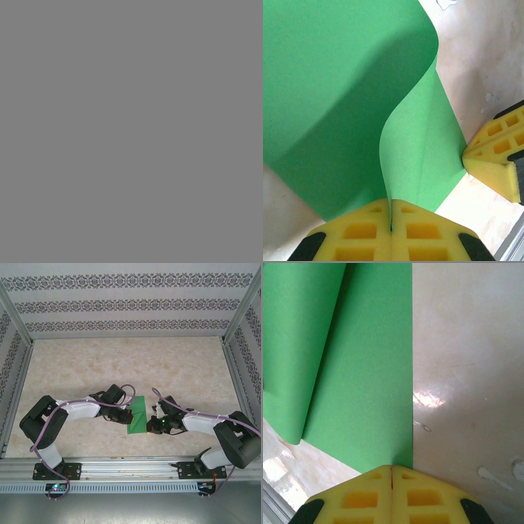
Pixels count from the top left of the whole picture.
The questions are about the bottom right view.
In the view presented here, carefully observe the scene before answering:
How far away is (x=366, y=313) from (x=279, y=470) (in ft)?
0.61

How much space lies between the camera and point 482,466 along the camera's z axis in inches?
2.60

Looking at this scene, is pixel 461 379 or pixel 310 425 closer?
pixel 461 379

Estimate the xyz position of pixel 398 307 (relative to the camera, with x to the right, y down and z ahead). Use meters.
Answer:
(0.001, -0.027, 0.067)

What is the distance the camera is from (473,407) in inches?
2.45

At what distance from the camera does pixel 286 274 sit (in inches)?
2.48

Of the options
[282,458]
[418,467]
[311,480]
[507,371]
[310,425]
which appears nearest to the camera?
[507,371]

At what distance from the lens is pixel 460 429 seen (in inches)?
2.63

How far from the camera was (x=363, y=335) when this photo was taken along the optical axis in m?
0.08

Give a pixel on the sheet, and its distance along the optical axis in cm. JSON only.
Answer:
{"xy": [362, 371], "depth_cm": 8.5}

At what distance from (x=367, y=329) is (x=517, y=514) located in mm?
77

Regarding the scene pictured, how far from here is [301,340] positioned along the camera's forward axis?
8.0 cm

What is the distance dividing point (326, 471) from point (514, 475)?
0.11 meters

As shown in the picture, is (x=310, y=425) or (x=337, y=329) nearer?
(x=337, y=329)

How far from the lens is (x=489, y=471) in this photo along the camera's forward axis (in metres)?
0.07

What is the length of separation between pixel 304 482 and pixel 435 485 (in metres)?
0.13

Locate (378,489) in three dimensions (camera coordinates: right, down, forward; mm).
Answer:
(-5, 32, 70)

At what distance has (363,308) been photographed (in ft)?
0.24
